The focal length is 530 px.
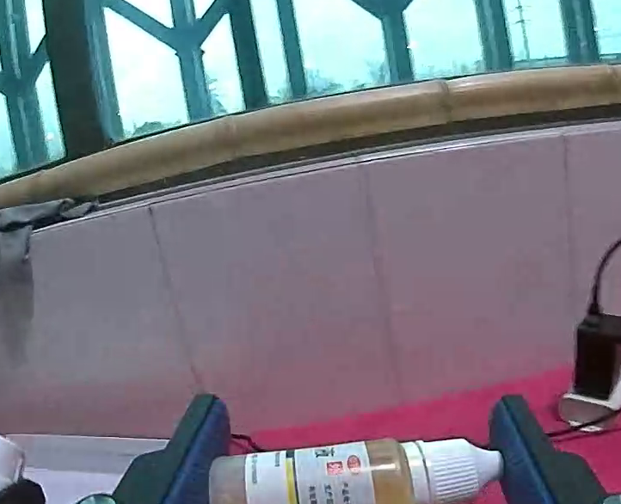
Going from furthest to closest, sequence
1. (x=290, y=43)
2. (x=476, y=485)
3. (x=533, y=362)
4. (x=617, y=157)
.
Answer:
(x=290, y=43) > (x=533, y=362) > (x=617, y=157) > (x=476, y=485)

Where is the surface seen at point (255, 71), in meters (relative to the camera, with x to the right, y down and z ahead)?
(-0.067, -0.212, 0.602)

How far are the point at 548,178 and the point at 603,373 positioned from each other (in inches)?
7.45

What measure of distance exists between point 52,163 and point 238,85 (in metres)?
0.24

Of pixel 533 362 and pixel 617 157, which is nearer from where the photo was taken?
pixel 617 157

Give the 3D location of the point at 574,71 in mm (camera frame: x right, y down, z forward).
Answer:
(270, -190, 481)

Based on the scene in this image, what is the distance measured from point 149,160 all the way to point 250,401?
0.846 feet

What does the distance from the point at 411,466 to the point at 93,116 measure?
57.3 centimetres

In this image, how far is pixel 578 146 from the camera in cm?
45.5

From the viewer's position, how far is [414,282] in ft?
1.60

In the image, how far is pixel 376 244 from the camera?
480 mm

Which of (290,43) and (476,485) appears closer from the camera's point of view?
(476,485)

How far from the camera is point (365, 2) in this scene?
65.0 cm

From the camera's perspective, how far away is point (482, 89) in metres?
0.48

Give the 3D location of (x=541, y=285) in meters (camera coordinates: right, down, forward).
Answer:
(0.226, 0.032, 0.487)

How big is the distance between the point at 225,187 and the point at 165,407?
236mm

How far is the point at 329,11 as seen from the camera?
655mm

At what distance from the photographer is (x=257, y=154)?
496 mm

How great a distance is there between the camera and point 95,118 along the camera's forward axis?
563mm

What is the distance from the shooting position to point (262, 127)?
1.592ft

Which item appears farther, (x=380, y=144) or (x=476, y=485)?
(x=380, y=144)

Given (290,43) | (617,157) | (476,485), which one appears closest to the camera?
(476,485)

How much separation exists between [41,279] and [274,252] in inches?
9.56
